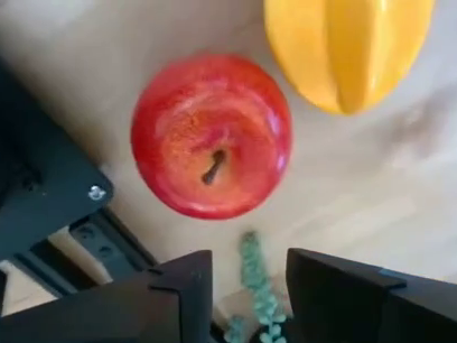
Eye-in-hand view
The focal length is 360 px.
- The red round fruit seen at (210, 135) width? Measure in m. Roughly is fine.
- Around 0.07 metres, I'd say.
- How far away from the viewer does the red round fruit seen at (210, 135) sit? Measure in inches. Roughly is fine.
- About 6 inches.
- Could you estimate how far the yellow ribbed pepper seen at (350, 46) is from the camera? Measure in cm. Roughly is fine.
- Estimated at 16 centimetres.
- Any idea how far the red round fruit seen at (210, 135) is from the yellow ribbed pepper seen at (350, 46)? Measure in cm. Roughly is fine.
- Approximately 7 centimetres.
